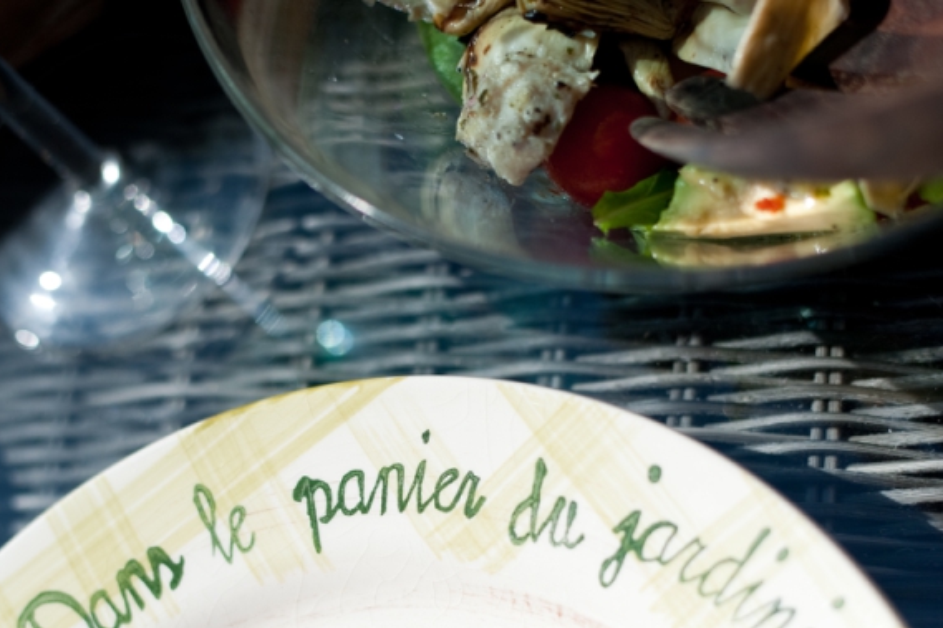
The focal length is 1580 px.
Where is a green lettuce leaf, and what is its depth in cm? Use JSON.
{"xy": [635, 202], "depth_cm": 31.5}
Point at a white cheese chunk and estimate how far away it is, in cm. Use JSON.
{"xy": [521, 91], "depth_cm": 31.0}
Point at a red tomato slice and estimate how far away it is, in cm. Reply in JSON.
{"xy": [602, 146], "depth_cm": 31.5}
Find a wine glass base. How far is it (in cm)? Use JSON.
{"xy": [105, 246], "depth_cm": 42.9}
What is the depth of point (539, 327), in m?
0.371
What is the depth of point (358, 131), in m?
0.328
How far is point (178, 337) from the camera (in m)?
0.395
